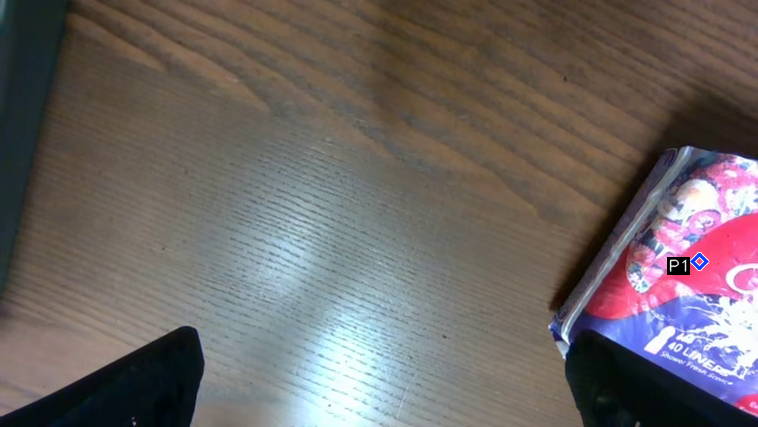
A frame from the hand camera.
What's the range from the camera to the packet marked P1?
0.170 metres.

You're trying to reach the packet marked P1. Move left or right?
Right.

